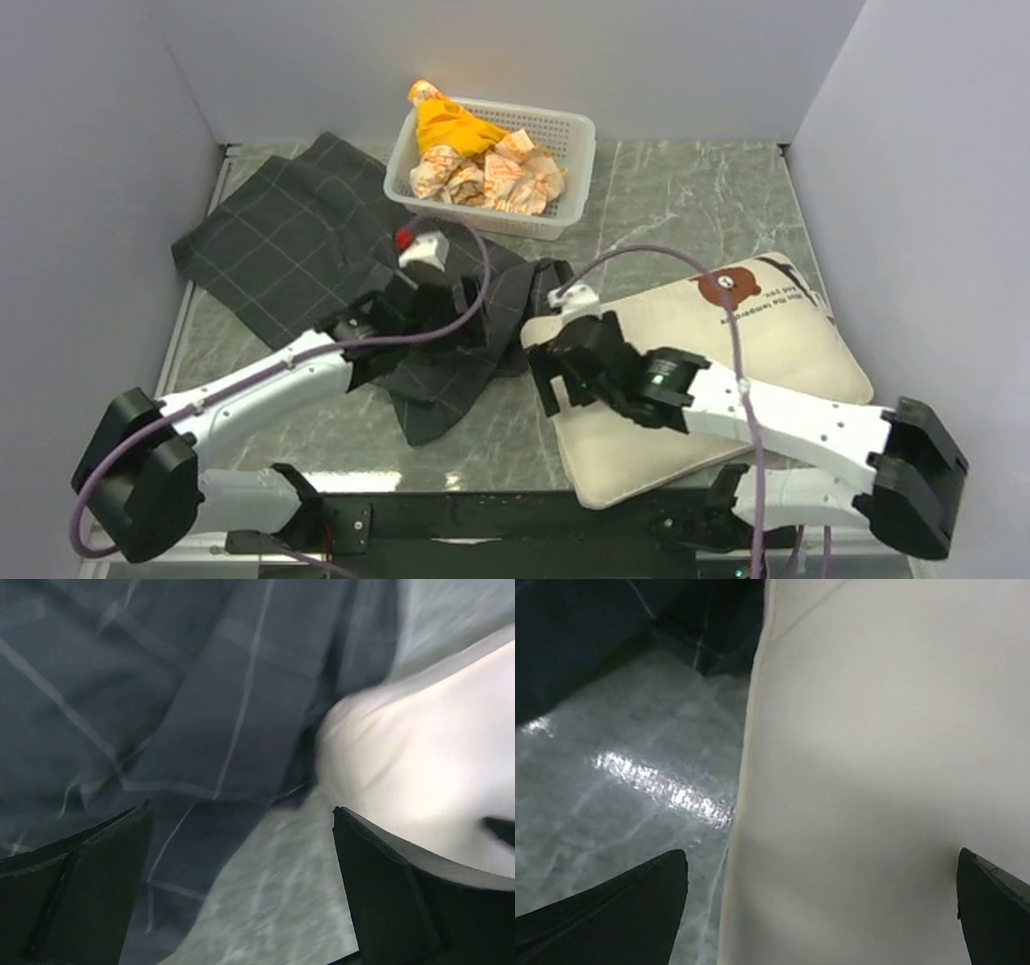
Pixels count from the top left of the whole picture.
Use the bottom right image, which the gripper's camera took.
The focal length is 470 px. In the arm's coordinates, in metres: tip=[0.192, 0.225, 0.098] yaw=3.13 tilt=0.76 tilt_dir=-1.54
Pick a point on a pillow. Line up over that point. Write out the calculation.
Pillow: at (946, 725)
Where the gripper would land: (823, 851)
Error right in the image ≈ 0.041 m
Error up in the image ≈ 0.044 m
Image right, in the arm's axes = (cos(yaw), sin(yaw)) = (cos(3.13), sin(3.13)) = (-1.000, 0.012)
Image up, in the arm's axes = (-sin(yaw), cos(yaw)) = (-0.012, -1.000)
Move = error right × image right + error up × image up = 0.041 × (-1.000, 0.012) + 0.044 × (-0.012, -1.000) = (-0.042, -0.044) m
New position = tip + move = (0.192, 0.225) + (-0.042, -0.044) = (0.150, 0.181) m
Distance to move = √((-0.042)² + (-0.044)²) = 0.061 m
Lined up to begin with (within 0.02 m)? 0.061 ≥ 0.02, so no
